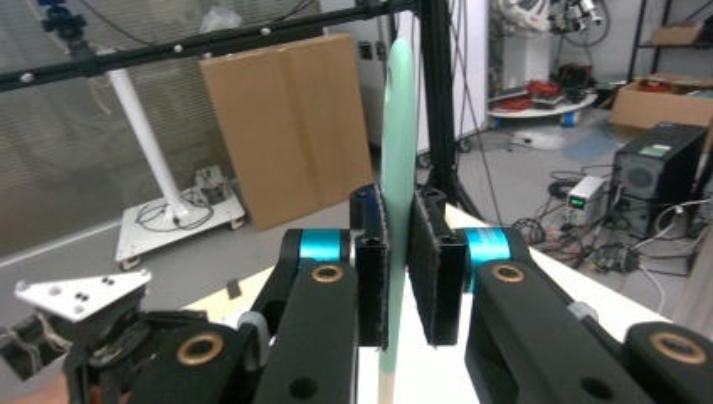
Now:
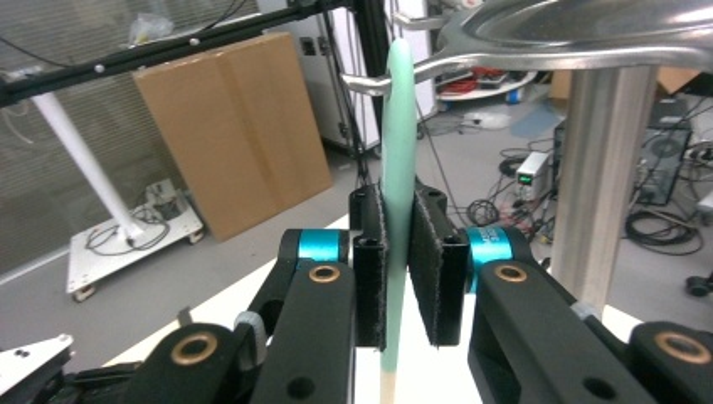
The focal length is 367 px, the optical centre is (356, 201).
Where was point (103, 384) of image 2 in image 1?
[170, 326]
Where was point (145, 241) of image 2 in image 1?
[190, 222]
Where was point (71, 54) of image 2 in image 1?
[147, 41]
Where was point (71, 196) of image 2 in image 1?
[129, 172]
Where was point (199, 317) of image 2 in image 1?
[248, 288]
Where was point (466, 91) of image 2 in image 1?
[519, 109]
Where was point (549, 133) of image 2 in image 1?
[605, 159]
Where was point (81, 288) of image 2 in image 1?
[128, 258]
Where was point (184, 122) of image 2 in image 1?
[240, 111]
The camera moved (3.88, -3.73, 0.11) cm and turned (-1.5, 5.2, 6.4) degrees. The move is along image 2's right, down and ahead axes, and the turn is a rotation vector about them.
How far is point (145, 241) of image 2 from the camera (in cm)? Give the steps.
In image 1: (190, 222)
Lens distortion: small
Without the rotation = (190, 222) rotated by (1.5, -5.2, -6.4) degrees = (152, 234)
Shift in x = 152 - 145 = 7 px, too small to triangulate
Estimated depth ≈ 198.7 cm
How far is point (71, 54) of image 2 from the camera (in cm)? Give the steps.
In image 1: (147, 41)
Lens distortion: small
Without the rotation = (147, 41) rotated by (1.5, -5.2, -6.4) degrees = (79, 47)
Shift in x = 79 - 71 = 8 px, too small to triangulate
Estimated depth ≈ 188.3 cm
